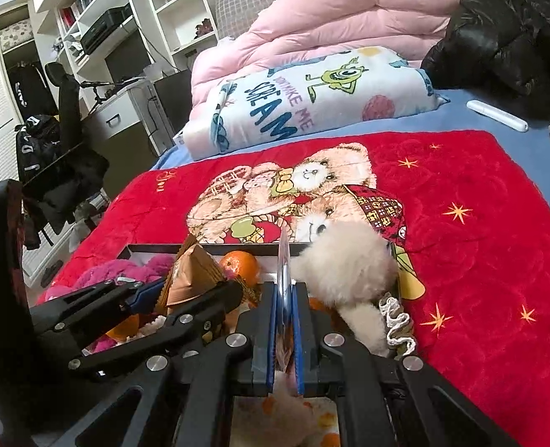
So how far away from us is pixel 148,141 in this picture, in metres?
around 1.168 m

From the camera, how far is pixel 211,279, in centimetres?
around 14.8 cm

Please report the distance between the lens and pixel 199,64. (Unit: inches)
around 37.3 in

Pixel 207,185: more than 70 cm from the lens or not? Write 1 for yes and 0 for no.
0

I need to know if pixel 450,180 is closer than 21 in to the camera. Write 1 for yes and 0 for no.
1

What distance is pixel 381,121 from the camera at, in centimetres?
around 47.2 cm

